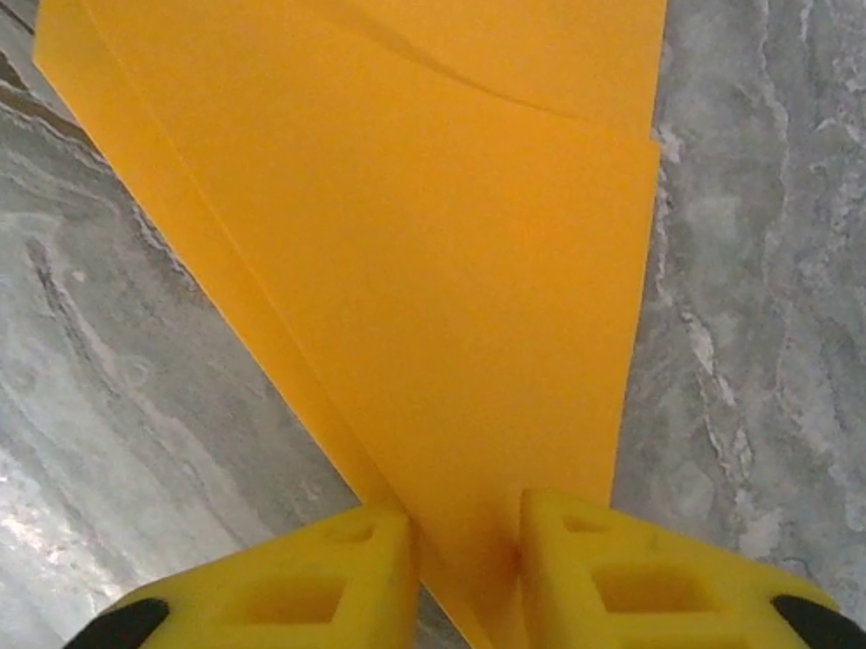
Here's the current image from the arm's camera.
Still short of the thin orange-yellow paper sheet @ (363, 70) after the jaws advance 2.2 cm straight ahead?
yes
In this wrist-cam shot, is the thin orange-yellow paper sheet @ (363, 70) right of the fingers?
no
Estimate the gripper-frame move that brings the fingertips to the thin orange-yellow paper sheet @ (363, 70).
1.6 cm to the left / 5.5 cm up / 3.6 cm forward
